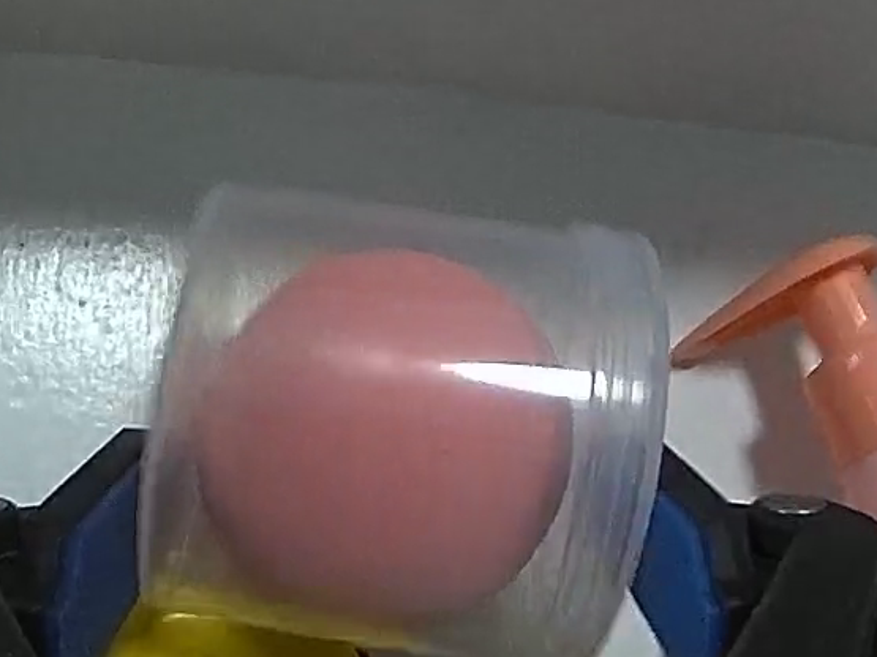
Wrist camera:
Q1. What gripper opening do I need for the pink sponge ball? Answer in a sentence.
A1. Side to side, the width of the pink sponge ball is about 1.6 inches.

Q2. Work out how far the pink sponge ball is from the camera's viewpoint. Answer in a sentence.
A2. The pink sponge ball sits 4.9 inches from the camera.

